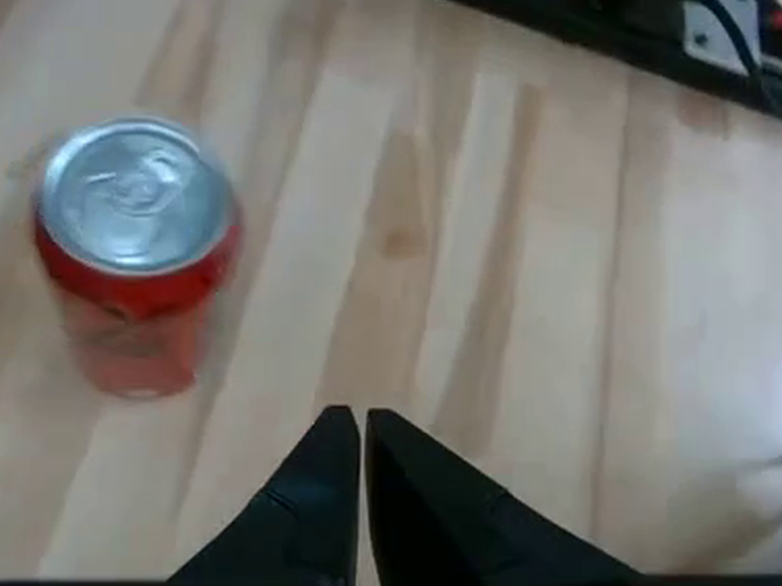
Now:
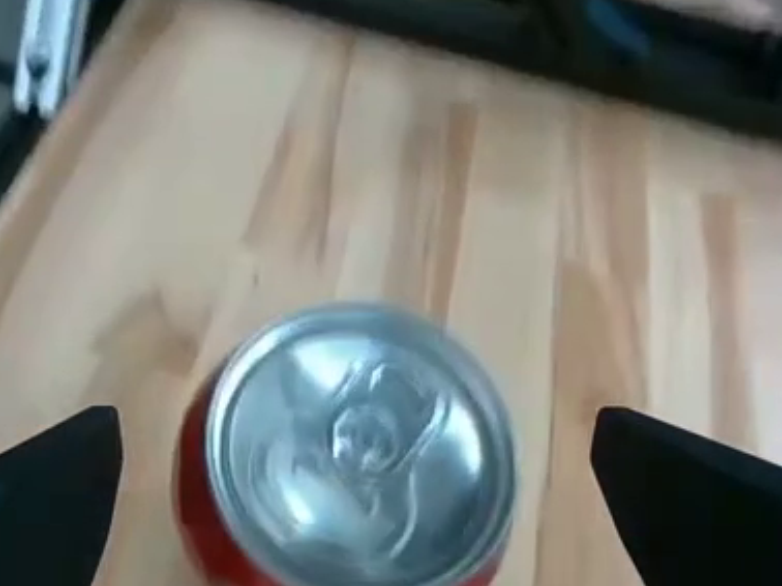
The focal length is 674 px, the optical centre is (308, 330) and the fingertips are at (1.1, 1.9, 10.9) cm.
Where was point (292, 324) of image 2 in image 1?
[109, 132]
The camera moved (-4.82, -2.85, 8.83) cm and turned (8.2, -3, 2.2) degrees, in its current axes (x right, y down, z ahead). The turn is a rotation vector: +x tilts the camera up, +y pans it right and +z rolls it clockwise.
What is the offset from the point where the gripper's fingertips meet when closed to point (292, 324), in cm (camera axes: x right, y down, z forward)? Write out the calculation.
In image 1: (109, 132)
Lens distortion: small
With the camera's turn undone = (109, 132) rotated by (-8.2, 3, -2.2) degrees = (147, 242)
Parallax in x = 147 - 292 = -145 px
Pixels from centre = 147 - 308 = -161 px
Depth = (focal length * move right - pixels from centre * move ahead) / parallax = (674 * (-4.82) - (-161) * 8.83) / (-145) = (-3248.68 - (-1421.63)) / (-145) = -1827.05 / (-145) = 12.6 cm
Right of the camera = (x - centre x) * depth / focal length = (292 - 308) * 12.6 / 674 = -0.3 cm
Down from the camera = (y - centre y) * depth / focal length = (324 - 330) * 12.6 / 674 = -0.1 cm
Offset = (right, down, depth) - fingertips = (-0.3, -0.1, 12.6) - (1.1, 1.9, 10.9) = (-1.4, -2.0, 1.7) cm
Between the fingers? no
